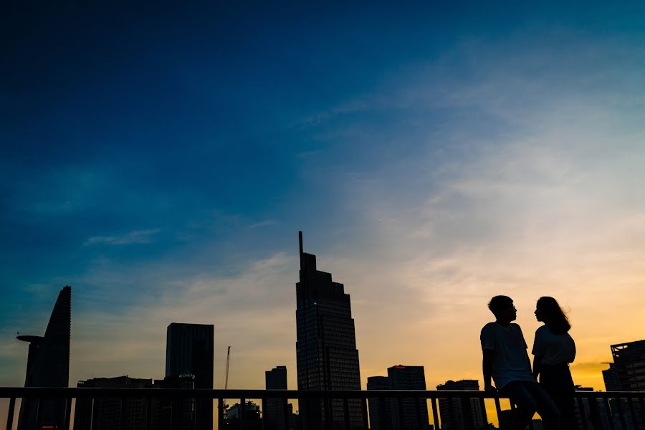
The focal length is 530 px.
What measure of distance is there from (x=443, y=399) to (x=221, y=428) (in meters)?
3.54

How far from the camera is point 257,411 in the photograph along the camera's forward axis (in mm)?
7902

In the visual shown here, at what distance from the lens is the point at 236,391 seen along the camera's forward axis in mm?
6723

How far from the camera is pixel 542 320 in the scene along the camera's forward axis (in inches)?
288

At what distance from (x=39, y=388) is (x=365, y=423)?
4.21 metres

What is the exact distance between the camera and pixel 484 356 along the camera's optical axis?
6.82 metres

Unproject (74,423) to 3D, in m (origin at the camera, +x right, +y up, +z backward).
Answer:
(-2.71, -2.28, -5.81)

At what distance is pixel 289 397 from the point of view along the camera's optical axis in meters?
6.93

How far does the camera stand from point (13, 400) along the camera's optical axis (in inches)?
223

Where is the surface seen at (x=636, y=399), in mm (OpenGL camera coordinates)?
(6009, -3537, -10164)

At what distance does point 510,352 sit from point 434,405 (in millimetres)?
1909

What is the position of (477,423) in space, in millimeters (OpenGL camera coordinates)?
(2361, -3168, -8070)

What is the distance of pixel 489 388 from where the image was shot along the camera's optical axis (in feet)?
22.9

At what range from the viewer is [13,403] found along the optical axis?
563 cm

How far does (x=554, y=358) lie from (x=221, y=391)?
4424 mm

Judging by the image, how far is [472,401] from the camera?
320 inches
